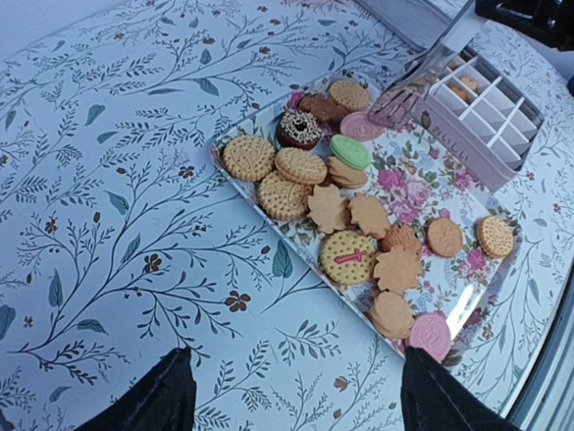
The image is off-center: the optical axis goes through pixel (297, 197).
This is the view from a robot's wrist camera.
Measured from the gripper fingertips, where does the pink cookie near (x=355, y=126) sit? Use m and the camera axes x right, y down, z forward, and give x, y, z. (0.061, -0.127, 0.252)
